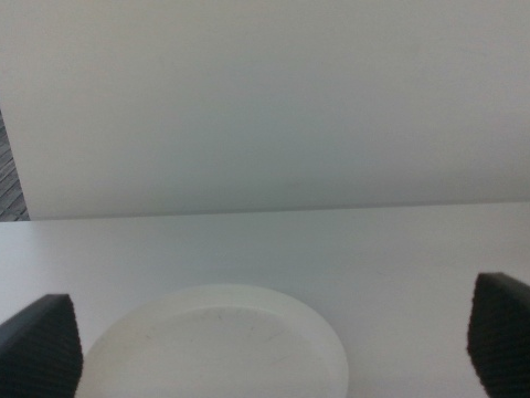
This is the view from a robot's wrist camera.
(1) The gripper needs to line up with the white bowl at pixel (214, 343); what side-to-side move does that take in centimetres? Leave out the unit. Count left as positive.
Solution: +3.4
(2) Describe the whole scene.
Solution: A round white dish sits on a plain white surface, partly cut off by the bottom of the photo. Behind it is a plain pale vertical surface, with a small patch of grey at the far left. Dark gripper fingers show at the lower left and right edges.
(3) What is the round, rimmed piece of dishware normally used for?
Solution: It is normally used for holding or serving food.
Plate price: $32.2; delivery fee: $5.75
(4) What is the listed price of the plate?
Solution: The plate is listed at $32.2.
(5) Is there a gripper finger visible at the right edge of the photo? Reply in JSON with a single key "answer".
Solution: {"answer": "yes"}
